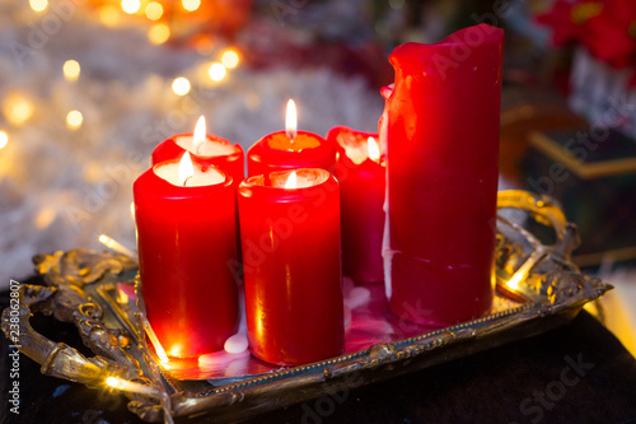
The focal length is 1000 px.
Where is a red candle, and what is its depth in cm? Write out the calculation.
Position in the image: (444, 177)
Opposite edges: (434, 325), (452, 35)
Size in the image = sqrt((452 - 434)^2 + (325 - 35)^2) = 291 px
Actual size ≈ 17.5 cm
Distance from the camera = focal length * actual size / size in the image = 1000 * 17.5 / 291 = 60.1 cm
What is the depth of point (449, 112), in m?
0.58
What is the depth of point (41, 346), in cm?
56.3
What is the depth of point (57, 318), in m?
0.64
